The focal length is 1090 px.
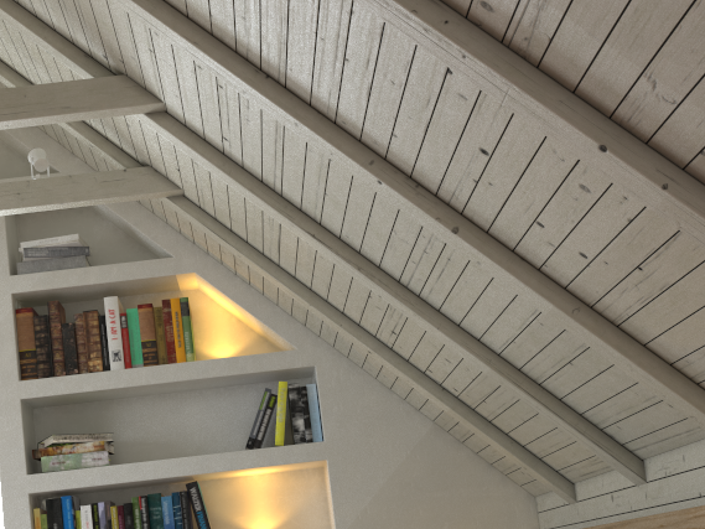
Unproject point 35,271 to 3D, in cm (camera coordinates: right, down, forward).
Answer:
(-112, 2, 384)

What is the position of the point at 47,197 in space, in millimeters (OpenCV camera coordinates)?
(-933, -207, 3345)

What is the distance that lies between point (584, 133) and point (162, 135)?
1542 millimetres

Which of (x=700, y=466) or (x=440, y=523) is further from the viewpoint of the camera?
(x=440, y=523)

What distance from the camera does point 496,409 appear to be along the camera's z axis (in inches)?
124

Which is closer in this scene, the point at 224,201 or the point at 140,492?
the point at 224,201

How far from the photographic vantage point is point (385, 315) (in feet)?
10.1

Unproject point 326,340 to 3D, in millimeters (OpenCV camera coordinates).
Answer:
(-89, 260, 3793)

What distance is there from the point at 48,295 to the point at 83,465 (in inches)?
25.3

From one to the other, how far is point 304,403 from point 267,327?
30 cm

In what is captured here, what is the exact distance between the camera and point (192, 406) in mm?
3924

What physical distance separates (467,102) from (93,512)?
2365 mm

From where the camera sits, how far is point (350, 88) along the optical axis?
6.76 ft

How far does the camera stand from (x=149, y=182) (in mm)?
3383

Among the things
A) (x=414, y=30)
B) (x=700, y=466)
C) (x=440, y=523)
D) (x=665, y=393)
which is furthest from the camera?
(x=440, y=523)

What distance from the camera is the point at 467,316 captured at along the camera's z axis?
8.71ft

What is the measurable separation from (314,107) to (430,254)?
453 mm

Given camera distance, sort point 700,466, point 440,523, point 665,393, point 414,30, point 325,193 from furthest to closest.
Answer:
point 440,523 > point 325,193 > point 700,466 > point 665,393 > point 414,30

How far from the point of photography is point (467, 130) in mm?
1902

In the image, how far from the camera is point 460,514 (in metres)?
3.69

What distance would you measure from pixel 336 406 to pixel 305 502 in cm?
39

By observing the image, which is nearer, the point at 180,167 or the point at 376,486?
the point at 180,167

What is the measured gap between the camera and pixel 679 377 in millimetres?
2130
